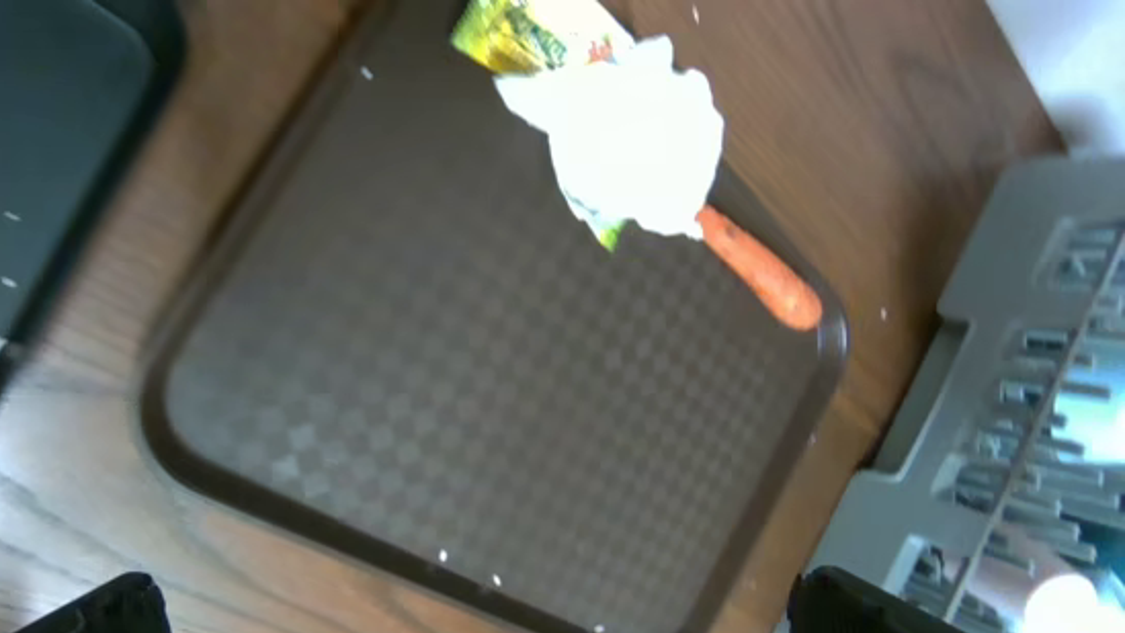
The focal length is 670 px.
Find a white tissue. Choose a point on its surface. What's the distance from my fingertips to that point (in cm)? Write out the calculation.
Where the fingertips would meet: at (468, 606), depth ~ 9.5 cm
White tissue: at (626, 115), depth ~ 33.1 cm
Ahead = object depth - fingertip depth = 33.1 - 9.5 = 23.6 cm
Right of the fingertips ~ 7.6 cm
Down from the fingertips ~ -16.1 cm
Straight-line distance = sqrt(ahead**2 + right**2 + down**2) = sqrt(23.6**2 + 7.6**2 + (-16.1)**2) = 29.6 cm
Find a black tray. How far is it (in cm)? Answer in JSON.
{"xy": [507, 406], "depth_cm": 37.0}
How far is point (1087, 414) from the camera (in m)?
0.575
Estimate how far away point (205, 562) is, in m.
0.308
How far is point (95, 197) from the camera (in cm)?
26.1
